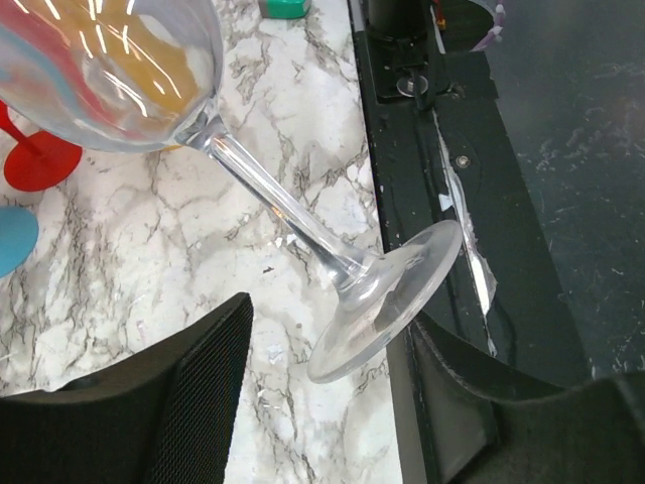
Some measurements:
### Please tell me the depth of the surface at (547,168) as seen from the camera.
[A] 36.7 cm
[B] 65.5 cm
[A] 36.7 cm

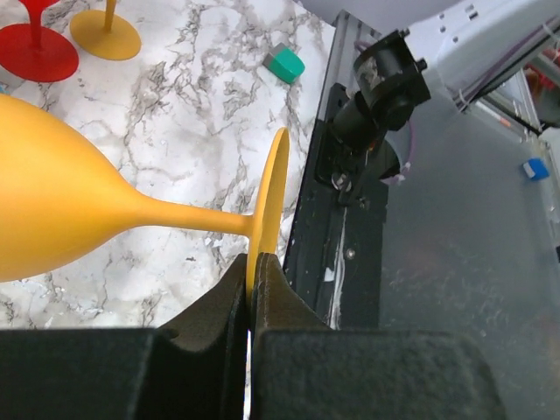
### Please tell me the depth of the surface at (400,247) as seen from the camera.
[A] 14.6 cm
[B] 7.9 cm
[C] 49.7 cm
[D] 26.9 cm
[C] 49.7 cm

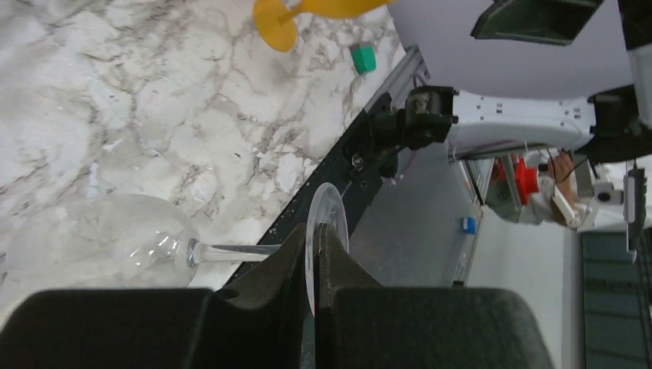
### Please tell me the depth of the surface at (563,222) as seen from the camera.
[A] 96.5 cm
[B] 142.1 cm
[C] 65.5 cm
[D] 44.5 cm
[B] 142.1 cm

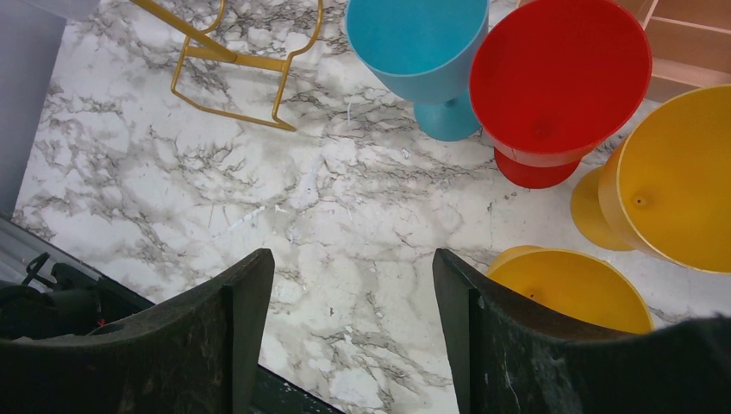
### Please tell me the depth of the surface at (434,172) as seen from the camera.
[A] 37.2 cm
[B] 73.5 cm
[A] 37.2 cm

